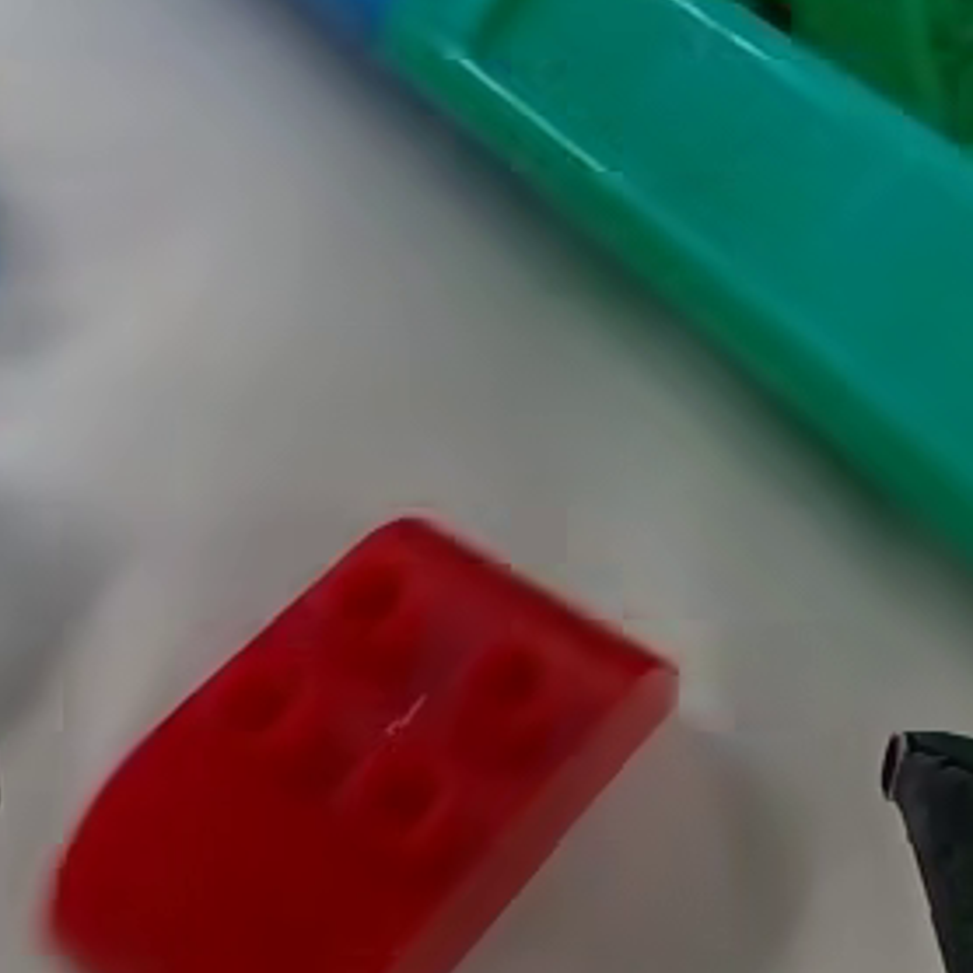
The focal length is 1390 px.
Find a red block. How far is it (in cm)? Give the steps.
Position in the image: (309, 841)
Edge pixels: (212, 680), (493, 917)
Apparent size = √((493 − 212)² + (917 − 680)²) = 368 px
Actual size ≈ 3.5 cm
Distance from the camera = focal length × actual size / apparent size = 1390 × 3.5 / 368 = 13.2 cm
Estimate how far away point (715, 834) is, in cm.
14.1
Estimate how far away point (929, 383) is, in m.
0.137
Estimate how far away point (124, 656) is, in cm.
15.6
